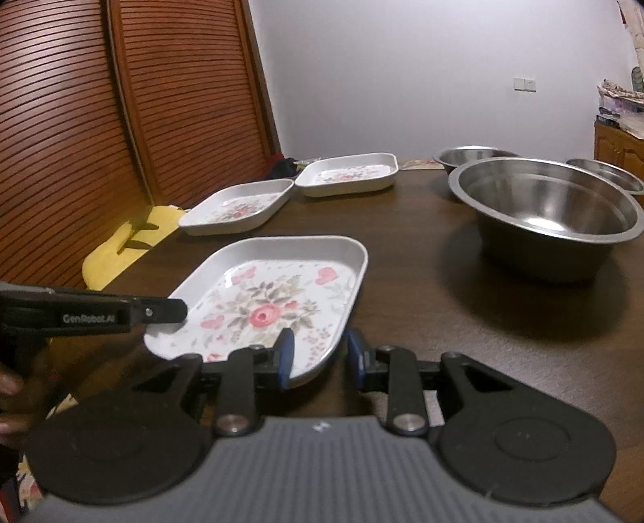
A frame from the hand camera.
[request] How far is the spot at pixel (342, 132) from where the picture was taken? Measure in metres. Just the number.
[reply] 2.11
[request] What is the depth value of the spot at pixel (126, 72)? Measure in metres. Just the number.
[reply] 0.62
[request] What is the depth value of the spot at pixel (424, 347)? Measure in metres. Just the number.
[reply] 0.16
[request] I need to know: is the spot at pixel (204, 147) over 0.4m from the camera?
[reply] Yes
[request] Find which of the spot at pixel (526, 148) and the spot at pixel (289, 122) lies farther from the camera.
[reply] spot at pixel (289, 122)
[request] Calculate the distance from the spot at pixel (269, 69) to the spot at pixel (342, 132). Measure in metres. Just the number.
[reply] 0.80
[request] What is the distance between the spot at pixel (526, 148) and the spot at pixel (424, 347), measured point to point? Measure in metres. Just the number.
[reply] 2.17
